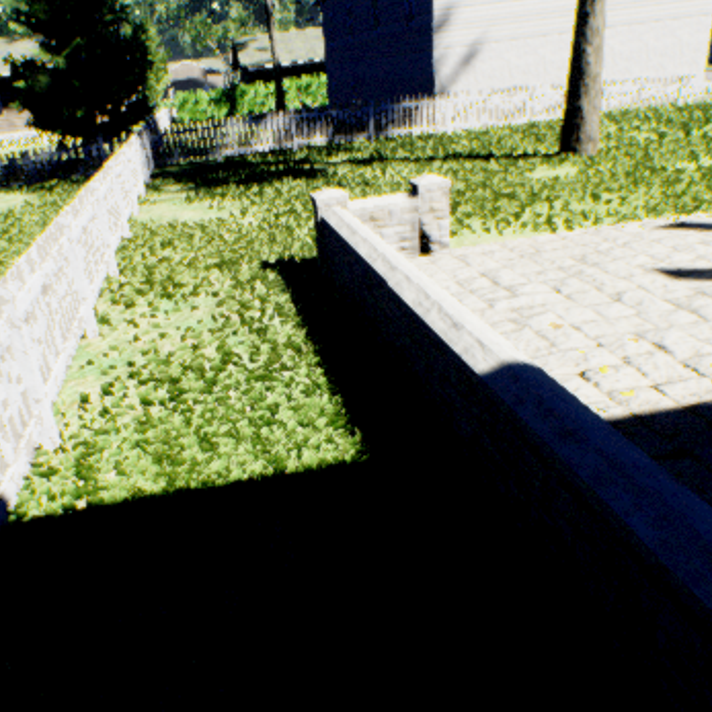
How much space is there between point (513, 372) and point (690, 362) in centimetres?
264

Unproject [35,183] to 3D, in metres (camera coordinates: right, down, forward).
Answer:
(-11.06, -5.91, 21.86)

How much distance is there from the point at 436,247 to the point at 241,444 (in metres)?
5.32

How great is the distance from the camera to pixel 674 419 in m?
4.89

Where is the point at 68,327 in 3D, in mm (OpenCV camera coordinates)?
(-2994, -293, 6545)

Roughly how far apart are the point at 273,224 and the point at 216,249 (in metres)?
1.67

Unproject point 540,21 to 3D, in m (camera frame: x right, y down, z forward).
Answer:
(6.20, -11.47, 24.37)

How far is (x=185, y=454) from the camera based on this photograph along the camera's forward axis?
15.7 feet

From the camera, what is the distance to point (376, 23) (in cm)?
3063

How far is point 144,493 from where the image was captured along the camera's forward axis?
433cm

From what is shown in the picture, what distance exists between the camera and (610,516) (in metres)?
2.77

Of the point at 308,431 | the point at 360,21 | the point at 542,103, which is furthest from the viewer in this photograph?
the point at 360,21

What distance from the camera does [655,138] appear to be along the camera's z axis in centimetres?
1763

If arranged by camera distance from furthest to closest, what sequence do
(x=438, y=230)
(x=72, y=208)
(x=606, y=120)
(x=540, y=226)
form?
(x=606, y=120) → (x=540, y=226) → (x=438, y=230) → (x=72, y=208)

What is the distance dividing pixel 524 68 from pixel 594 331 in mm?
21182

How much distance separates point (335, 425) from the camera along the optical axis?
5.05 metres

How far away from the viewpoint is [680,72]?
86.2 ft

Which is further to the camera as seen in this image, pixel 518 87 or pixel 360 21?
pixel 360 21

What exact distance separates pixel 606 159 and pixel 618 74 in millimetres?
12697

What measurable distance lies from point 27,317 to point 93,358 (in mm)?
1706

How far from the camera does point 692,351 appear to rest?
5896 mm

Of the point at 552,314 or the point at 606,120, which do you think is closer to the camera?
the point at 552,314

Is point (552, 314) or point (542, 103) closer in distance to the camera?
point (552, 314)
